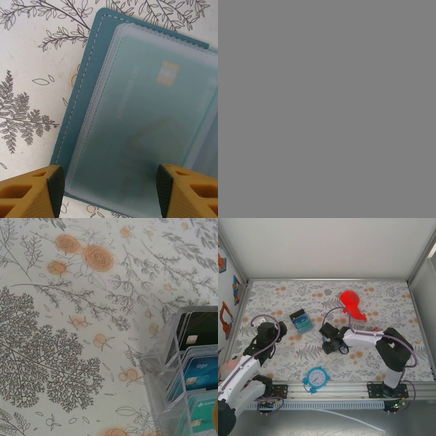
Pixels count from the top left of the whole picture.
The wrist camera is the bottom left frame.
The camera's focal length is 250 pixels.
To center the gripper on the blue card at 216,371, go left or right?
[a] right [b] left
a
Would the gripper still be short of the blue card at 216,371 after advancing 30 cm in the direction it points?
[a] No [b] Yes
a
